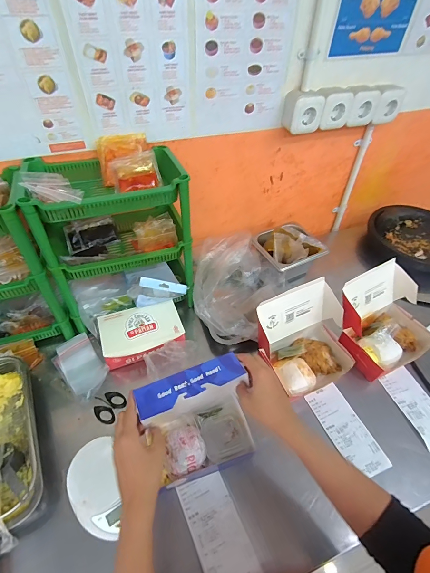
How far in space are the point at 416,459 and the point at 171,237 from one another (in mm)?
648

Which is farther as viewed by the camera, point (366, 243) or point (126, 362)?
point (366, 243)

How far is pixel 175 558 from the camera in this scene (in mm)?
556

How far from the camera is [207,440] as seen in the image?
1.784 feet

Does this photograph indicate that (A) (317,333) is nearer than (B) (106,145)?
No

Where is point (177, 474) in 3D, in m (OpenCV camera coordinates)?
(-0.064, 0.321, 0.516)

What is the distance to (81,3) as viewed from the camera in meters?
0.492

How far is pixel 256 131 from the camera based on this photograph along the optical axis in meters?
0.757

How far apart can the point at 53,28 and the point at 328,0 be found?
534 millimetres

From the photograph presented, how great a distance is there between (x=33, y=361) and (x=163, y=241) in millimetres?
398

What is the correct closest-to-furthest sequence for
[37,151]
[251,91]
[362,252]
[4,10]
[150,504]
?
[150,504]
[4,10]
[37,151]
[251,91]
[362,252]

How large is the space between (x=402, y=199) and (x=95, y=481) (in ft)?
4.160

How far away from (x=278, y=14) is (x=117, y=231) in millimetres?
563

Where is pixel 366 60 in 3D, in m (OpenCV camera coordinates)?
(0.366, -0.545, 0.730)

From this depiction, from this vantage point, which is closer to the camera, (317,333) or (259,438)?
(259,438)

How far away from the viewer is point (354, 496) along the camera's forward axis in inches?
15.52

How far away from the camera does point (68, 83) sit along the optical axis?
55.8 cm

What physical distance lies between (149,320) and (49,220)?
11.27 inches

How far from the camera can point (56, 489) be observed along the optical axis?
1.809 ft

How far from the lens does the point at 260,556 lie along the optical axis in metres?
0.471

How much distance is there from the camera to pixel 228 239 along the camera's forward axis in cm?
76.0

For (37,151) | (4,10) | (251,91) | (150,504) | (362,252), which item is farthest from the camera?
(362,252)

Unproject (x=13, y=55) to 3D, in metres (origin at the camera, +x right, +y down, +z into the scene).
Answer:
(-0.338, -0.388, 0.508)
